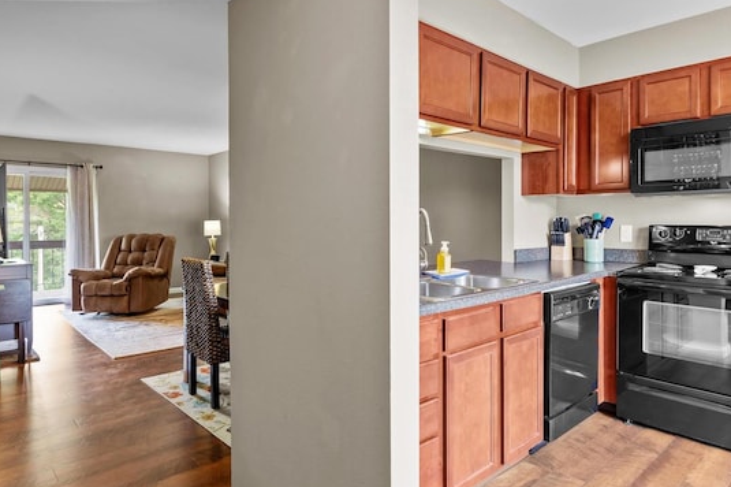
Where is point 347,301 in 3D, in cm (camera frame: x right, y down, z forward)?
(-6, 19, 159)

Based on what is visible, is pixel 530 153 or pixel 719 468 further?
pixel 530 153

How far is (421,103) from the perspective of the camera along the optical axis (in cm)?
215

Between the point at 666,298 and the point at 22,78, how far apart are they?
502cm

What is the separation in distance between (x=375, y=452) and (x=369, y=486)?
0.38ft

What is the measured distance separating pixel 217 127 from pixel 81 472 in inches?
182

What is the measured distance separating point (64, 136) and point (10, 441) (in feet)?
16.9

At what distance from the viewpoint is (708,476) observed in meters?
2.33

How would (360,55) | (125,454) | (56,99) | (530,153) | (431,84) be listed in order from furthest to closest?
(56,99) > (530,153) > (125,454) > (431,84) > (360,55)

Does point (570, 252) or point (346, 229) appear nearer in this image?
point (346, 229)

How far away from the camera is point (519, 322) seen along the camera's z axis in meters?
2.32

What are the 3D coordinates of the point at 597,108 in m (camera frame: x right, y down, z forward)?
(1.60, -0.93, 3.31)

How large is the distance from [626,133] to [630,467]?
2.03 metres

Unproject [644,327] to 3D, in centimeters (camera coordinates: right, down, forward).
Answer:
(163, 49, 283)

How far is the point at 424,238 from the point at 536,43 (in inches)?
56.2

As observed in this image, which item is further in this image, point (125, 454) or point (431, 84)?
point (125, 454)

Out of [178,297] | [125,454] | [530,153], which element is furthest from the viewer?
[178,297]

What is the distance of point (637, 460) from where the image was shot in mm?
2488

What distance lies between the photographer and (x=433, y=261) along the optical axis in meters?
3.43

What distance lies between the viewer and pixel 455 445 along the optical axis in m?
1.99

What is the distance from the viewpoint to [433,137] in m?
2.78

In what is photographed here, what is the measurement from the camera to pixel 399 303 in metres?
1.49

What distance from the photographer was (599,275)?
9.59 ft
